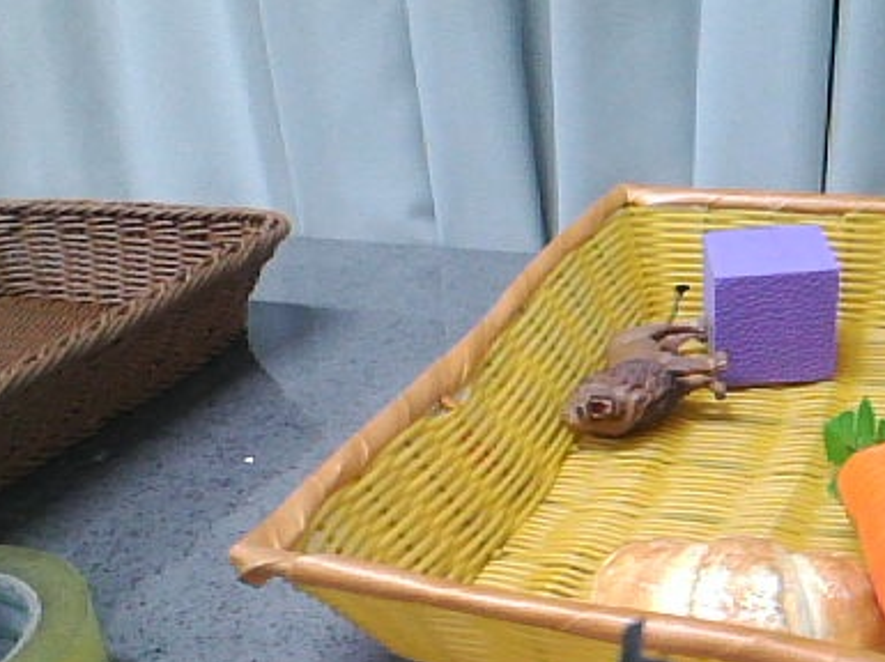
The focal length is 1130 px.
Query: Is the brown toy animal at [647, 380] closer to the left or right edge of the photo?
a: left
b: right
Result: b
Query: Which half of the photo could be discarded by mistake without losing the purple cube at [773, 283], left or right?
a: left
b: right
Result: a
